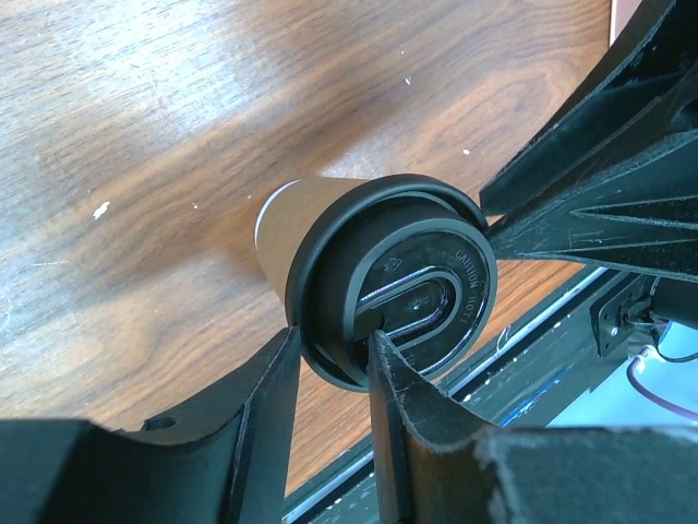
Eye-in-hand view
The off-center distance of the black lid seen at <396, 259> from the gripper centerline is 0.022 m right.
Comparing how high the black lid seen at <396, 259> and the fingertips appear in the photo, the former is higher.
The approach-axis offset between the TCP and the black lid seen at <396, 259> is 0.016 m.
